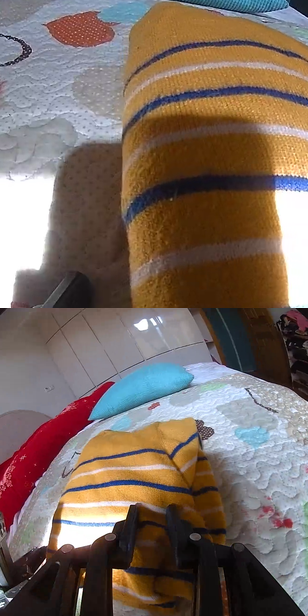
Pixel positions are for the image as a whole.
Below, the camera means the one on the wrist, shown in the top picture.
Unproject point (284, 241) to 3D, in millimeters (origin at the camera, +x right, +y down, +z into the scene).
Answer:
(40, 27, 79)

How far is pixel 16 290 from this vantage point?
0.10 meters

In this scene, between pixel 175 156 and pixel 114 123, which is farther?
pixel 114 123

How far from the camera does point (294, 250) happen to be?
0.256 ft

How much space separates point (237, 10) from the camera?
1.549 feet

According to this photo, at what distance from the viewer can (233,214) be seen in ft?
0.26

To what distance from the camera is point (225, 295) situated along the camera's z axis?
0.07 meters

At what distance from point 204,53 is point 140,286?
0.10m

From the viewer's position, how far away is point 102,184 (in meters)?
0.15

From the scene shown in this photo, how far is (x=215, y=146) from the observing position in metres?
0.09

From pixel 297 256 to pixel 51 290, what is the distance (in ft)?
0.31

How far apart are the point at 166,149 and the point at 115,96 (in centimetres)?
12.6

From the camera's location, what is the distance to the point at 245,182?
86mm

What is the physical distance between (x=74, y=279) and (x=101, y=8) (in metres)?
0.39

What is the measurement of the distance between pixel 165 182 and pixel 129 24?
311mm

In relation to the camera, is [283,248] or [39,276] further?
[39,276]

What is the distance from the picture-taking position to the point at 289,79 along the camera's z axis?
12.0 cm

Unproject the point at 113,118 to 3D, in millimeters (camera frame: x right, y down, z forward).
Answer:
(-28, -24, 190)

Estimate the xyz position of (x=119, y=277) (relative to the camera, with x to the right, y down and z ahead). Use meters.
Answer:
(-0.016, 0.050, 0.109)

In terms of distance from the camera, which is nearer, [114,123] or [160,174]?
[160,174]

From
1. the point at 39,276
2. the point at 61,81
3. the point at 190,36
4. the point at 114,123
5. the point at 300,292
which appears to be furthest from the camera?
the point at 61,81

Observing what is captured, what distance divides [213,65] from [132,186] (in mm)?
66

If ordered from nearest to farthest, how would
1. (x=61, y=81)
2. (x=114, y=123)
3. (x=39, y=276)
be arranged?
(x=39, y=276) → (x=114, y=123) → (x=61, y=81)
